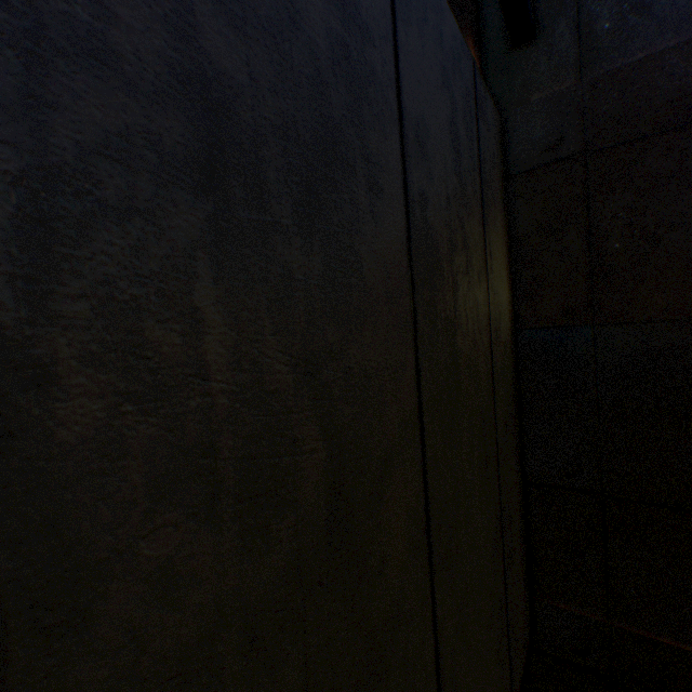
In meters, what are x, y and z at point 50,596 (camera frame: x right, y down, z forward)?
(-0.28, 0.24, 0.33)

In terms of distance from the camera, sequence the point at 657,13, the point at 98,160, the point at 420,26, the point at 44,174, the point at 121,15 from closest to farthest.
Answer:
1. the point at 44,174
2. the point at 98,160
3. the point at 121,15
4. the point at 420,26
5. the point at 657,13

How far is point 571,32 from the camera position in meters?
2.03

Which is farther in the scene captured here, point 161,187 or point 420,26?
point 420,26

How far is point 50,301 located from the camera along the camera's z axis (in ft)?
1.10

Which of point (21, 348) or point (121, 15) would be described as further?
point (121, 15)

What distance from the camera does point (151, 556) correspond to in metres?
0.40

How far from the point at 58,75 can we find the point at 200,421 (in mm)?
399

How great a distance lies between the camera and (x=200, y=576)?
45 cm

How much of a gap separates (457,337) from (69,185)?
4.07 ft

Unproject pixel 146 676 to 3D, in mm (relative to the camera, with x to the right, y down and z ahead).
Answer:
(-226, 374, 391)

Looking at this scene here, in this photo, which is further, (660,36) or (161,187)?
(660,36)

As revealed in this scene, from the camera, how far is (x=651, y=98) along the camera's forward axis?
6.08 ft

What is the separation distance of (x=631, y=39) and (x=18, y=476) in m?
3.01

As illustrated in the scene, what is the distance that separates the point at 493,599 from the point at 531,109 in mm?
2773

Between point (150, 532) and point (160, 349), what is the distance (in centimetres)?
21

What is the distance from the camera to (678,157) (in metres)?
1.81

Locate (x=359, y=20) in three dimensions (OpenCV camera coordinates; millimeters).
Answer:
(33, -788, 836)

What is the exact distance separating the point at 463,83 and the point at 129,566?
2009 mm

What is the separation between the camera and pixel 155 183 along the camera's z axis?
0.42 m

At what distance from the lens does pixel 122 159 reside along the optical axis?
39 centimetres

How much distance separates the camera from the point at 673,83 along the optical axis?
1804mm

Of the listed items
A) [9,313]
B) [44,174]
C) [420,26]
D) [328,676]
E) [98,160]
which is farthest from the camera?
[420,26]
